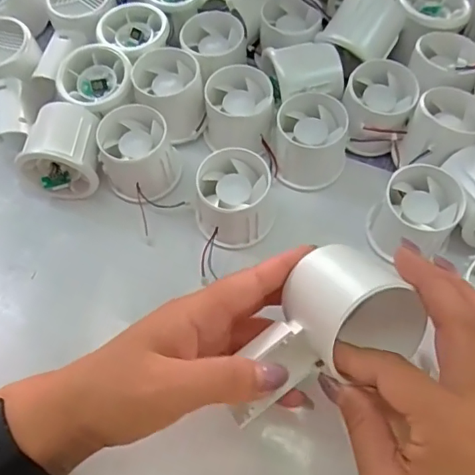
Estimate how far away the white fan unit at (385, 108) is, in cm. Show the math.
Edge pixels: (380, 59), (380, 155)
Real size: about 7.4 cm
Apparent size = 155 - 59 = 96 px
Focal length: about 500 px
Depth = focal length * real size / apparent size = 500 * 7.4 / 96 = 38.5 cm
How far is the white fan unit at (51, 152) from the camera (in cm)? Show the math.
Edge pixels: (57, 102), (57, 197)
Real size: about 7.2 cm
Apparent size = 197 - 102 = 95 px
Depth = focal length * real size / apparent size = 500 * 7.2 / 95 = 37.9 cm
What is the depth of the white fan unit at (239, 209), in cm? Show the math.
Edge pixels: (235, 147), (235, 249)
Real size: about 7.3 cm
Apparent size = 249 - 147 = 102 px
Depth = focal length * real size / apparent size = 500 * 7.3 / 102 = 35.8 cm
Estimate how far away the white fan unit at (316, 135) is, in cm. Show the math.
Edge pixels: (312, 92), (312, 190)
Real size: about 7.4 cm
Apparent size = 190 - 92 = 98 px
Depth = focal length * real size / apparent size = 500 * 7.4 / 98 = 37.8 cm
